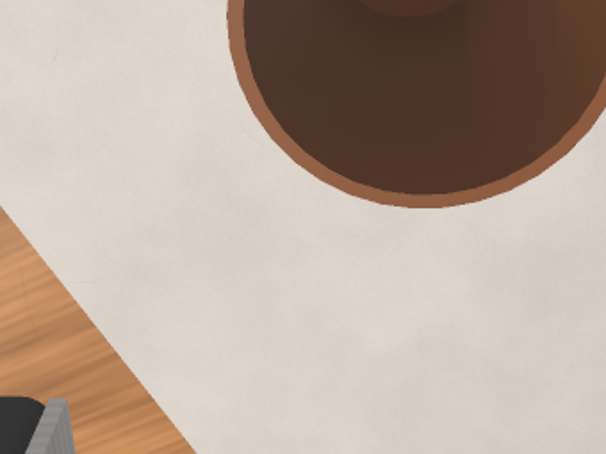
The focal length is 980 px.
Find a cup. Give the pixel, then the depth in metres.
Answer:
(430, 36), 0.256 metres

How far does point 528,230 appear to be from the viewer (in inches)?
11.86

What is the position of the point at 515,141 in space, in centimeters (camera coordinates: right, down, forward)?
(4.3, -1.7, 19.8)

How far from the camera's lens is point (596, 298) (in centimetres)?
31.1

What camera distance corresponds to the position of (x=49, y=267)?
12.61 inches

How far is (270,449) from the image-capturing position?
346mm

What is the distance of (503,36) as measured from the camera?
23.2cm

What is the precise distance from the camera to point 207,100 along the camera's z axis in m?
0.288

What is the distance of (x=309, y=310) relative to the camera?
0.319 metres

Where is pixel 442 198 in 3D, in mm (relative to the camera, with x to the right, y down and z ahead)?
(28, -6, 193)

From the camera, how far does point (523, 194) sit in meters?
0.296
